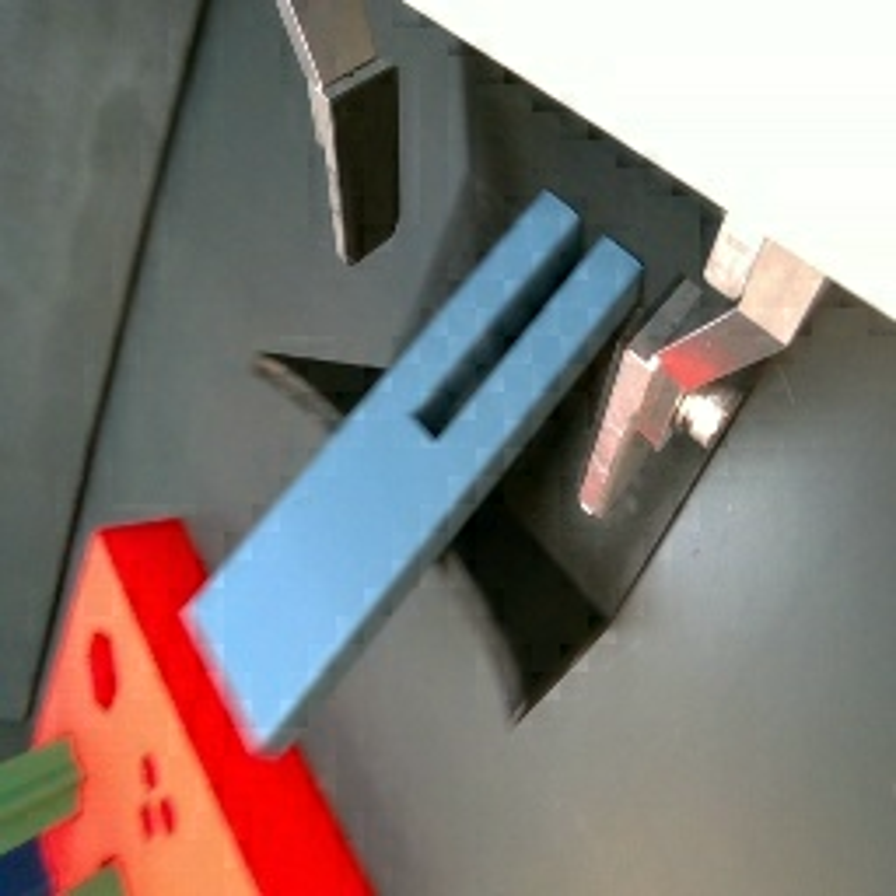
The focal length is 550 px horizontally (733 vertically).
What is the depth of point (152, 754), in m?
0.274
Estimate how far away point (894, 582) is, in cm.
15.1
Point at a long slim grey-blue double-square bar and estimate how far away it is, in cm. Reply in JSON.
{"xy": [295, 603], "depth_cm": 15.0}
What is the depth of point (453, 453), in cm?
15.8
